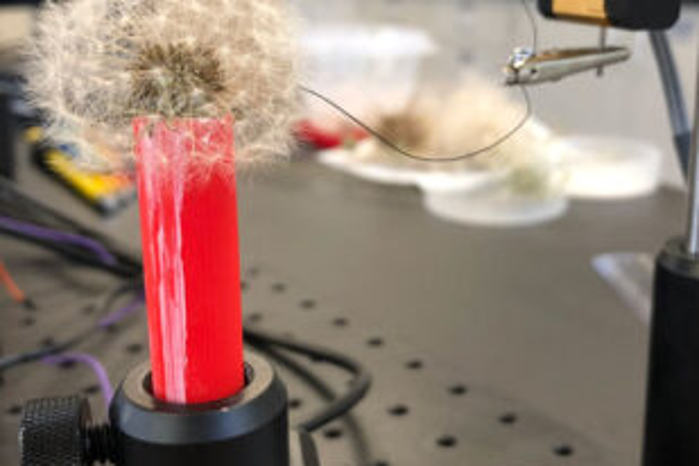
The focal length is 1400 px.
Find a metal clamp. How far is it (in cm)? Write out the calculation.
Location: (559, 62)
Opposite edges: (505, 71), (630, 53)
Apparent size = √((630 − 505)² + (71 − 53)²) = 126 px
Actual size ≈ 2.3 cm
Depth = focal length × actual size / apparent size = 1400 × 2.3 / 126 = 25.6 cm
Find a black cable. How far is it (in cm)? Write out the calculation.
Location: (672, 96)
Opposite edges: (659, 32), (686, 177)
Apparent size = √((686 − 659)² + (177 − 32)²) = 147 px
Actual size ≈ 3.2 cm
Depth = focal length × actual size / apparent size = 1400 × 3.2 / 147 = 30.5 cm
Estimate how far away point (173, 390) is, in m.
0.24
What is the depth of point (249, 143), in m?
0.24
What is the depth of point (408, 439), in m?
0.35
